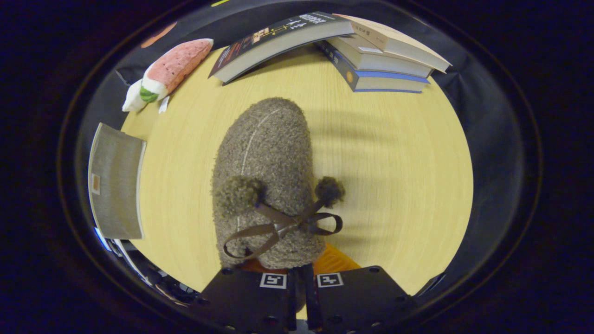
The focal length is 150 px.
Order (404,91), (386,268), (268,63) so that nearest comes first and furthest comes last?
1. (386,268)
2. (404,91)
3. (268,63)

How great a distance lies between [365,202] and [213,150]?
20.9 cm

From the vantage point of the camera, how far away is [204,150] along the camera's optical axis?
0.182 m

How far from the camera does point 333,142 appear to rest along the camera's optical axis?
0.570 feet

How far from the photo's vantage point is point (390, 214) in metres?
0.149

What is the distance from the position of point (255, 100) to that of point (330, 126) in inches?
4.78

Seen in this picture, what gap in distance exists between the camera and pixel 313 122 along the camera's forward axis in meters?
0.182

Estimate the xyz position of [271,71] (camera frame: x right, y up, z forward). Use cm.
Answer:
(-5.5, 20.8, 21.3)

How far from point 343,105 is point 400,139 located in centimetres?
9.7

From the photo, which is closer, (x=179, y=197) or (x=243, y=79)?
(x=179, y=197)

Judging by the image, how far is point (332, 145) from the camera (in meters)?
0.173

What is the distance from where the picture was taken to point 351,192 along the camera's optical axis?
0.158 m

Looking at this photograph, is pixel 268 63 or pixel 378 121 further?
pixel 268 63

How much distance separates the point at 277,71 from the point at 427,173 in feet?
1.033

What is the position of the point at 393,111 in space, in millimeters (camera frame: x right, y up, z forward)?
(144, 105, 182)

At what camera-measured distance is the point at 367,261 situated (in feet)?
0.441

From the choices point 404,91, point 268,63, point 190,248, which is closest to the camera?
point 190,248

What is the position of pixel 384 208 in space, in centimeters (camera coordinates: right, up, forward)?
(9.9, -5.2, 15.1)

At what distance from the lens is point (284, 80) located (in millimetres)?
204

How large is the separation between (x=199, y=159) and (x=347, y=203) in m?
0.207

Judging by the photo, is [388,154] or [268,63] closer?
[388,154]

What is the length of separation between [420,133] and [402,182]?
10.7 cm

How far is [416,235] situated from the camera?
138 mm
